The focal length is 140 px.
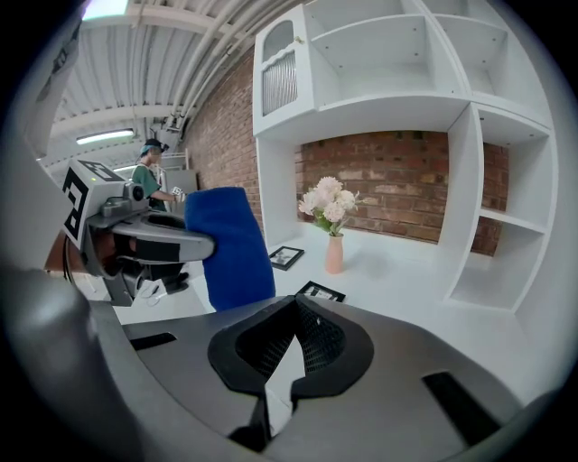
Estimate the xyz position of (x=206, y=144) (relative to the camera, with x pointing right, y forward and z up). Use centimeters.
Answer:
(-126.6, 152.3, 118.4)

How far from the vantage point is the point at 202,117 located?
146.9 cm

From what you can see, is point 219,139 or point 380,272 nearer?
point 380,272

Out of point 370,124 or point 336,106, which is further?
point 370,124

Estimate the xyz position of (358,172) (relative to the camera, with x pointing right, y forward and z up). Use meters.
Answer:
(0.289, 0.578, 0.264)

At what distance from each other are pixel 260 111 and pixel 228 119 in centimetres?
108.6

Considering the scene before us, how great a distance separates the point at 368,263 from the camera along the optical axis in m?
0.471

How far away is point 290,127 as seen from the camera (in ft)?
1.433

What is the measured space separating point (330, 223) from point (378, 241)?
1.041 ft

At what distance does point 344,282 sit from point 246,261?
1.103 ft

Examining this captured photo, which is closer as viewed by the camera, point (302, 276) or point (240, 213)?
point (240, 213)

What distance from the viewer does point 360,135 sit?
516mm

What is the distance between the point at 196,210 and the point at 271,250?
1.699ft

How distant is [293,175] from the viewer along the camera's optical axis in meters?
0.705

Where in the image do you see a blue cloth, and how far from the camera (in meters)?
(229, 248), 0.133 meters

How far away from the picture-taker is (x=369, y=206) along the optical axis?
1.942 ft

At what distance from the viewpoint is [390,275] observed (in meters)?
0.385

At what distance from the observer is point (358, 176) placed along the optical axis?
58.7 cm
